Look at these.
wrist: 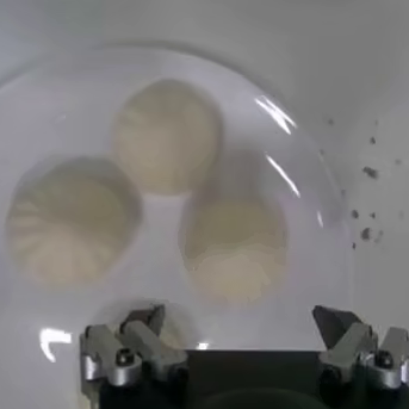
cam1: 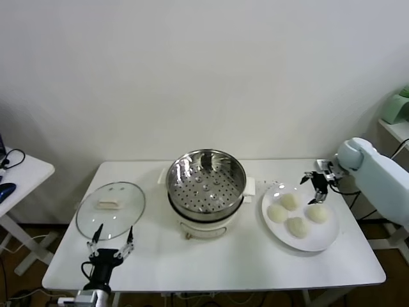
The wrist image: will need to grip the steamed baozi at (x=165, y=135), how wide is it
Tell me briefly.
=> Close to 8.1 cm.
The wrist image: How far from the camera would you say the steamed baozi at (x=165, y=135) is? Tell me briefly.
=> 30.4 cm.
